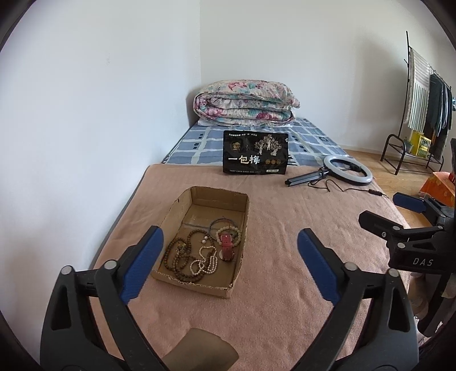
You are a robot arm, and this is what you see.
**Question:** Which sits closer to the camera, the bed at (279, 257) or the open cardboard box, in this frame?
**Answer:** the bed

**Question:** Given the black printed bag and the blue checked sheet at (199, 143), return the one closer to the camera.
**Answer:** the black printed bag

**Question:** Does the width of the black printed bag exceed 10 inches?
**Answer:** no

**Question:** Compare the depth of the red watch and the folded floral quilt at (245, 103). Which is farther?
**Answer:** the folded floral quilt

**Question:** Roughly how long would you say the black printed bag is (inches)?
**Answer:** 9.5 inches

